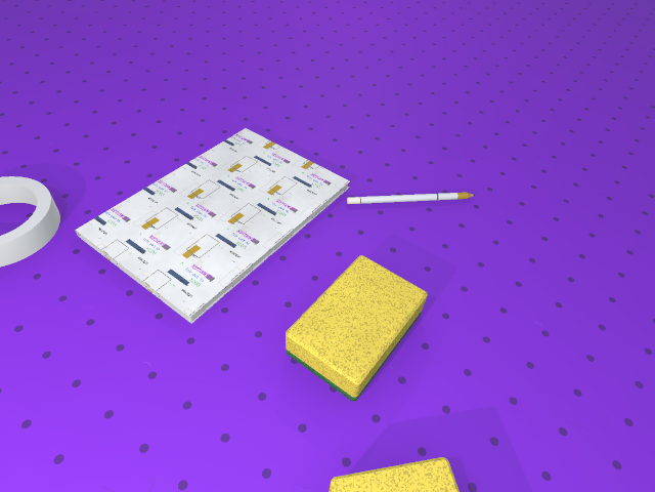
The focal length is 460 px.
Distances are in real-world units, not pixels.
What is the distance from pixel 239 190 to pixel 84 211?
0.15m

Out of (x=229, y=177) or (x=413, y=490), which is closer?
(x=413, y=490)

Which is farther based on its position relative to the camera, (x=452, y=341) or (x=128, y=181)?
(x=128, y=181)

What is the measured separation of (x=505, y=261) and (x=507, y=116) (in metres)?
0.28

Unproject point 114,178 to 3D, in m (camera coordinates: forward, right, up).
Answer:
(0.498, -0.230, 0.072)

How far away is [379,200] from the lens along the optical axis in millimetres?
491

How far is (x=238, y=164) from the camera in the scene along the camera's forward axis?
0.51 m

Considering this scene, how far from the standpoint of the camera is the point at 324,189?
49.2 cm

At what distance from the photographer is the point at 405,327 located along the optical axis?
36.7 centimetres

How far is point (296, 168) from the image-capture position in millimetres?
513

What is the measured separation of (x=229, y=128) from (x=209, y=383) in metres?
0.34

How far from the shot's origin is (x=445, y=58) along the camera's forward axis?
0.75 m

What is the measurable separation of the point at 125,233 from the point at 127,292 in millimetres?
64

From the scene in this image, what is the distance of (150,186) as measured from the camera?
479 millimetres

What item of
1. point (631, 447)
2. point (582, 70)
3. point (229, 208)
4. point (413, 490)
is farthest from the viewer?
point (582, 70)

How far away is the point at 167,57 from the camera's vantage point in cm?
69.3

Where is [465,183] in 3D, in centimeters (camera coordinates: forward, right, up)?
(52.8, 15.7, 7.1)
